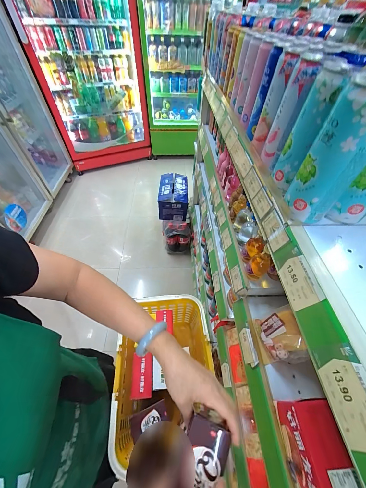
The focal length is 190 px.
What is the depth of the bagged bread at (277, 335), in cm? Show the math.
Edges: (279, 308), (297, 363)
True span ≈ 10.7 cm
Apparent span = √((297 − 279)² + (363 − 308)²) = 58 px
Depth = focal length × true span ÷ apparent span = 190 × 10.7 ÷ 58 = 35.1 cm
